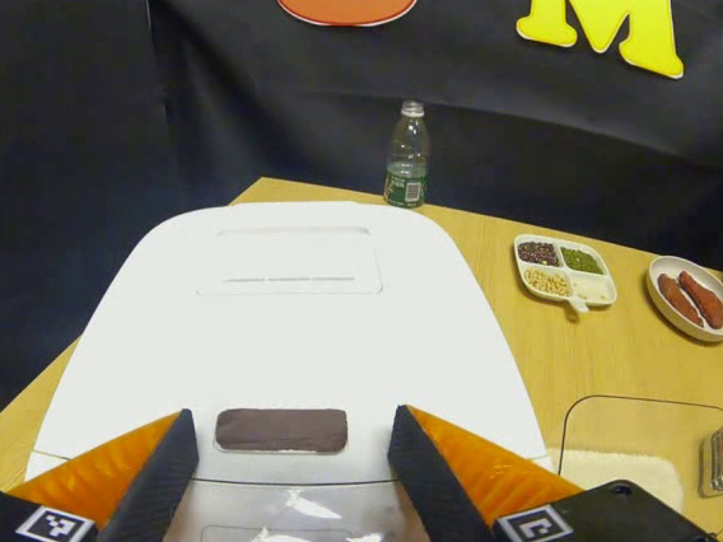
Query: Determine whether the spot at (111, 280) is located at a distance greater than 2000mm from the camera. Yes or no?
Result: No
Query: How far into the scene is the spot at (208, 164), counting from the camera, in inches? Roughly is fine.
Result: About 31in
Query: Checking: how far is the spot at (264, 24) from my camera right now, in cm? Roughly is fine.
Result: About 59cm
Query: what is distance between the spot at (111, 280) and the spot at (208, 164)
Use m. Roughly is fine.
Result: About 0.34m
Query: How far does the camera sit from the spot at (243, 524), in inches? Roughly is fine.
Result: About 5in
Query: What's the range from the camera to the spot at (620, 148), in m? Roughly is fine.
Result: About 0.60m
